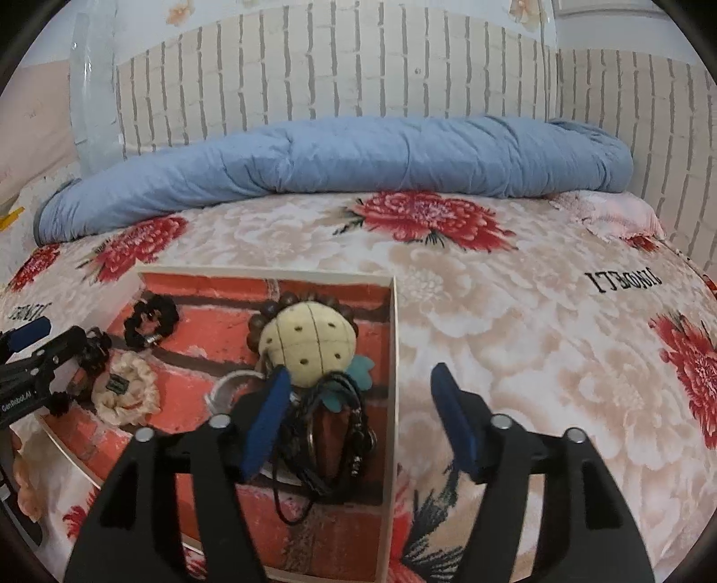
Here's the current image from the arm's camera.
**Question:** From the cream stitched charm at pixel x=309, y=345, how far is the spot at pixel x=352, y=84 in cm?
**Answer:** 93.9 cm.

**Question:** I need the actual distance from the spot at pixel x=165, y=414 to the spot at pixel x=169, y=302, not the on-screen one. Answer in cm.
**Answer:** 12.2 cm.

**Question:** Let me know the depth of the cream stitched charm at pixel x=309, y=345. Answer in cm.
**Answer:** 15.6 cm.

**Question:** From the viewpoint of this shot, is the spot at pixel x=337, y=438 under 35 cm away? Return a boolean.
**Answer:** True

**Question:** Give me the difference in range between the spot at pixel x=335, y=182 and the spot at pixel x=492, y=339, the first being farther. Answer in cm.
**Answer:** 30.2 cm.

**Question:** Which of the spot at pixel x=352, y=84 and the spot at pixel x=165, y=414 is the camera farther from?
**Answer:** The spot at pixel x=352, y=84.

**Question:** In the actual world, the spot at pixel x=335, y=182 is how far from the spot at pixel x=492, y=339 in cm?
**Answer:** 43.4 cm.

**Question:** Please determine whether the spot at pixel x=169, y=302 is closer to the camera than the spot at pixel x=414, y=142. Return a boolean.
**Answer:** True

